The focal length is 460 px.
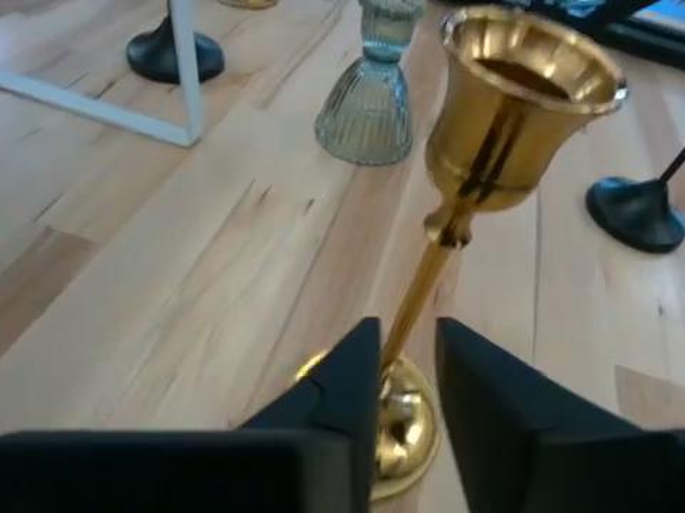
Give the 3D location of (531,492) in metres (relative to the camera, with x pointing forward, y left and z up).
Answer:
(0.057, -0.024, -0.030)

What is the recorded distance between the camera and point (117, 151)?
0.972 feet

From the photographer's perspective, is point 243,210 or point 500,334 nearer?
point 500,334

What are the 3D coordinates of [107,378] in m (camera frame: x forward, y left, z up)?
(0.201, 0.100, -0.052)

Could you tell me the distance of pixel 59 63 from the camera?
35.2 centimetres

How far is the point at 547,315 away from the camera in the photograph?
0.840 ft

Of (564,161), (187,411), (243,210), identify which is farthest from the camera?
(564,161)

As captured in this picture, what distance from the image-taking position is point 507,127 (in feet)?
0.242

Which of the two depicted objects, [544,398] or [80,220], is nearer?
[544,398]

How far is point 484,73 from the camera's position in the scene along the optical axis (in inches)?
2.79

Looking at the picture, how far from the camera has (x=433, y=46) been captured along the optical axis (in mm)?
470

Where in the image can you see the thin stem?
(411, 308)

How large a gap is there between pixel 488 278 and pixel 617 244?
11.2cm

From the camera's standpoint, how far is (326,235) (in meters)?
0.274

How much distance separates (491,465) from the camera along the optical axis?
0.070 m

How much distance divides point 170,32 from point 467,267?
279mm

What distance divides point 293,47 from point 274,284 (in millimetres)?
270

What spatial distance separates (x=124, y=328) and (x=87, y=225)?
2.81 inches
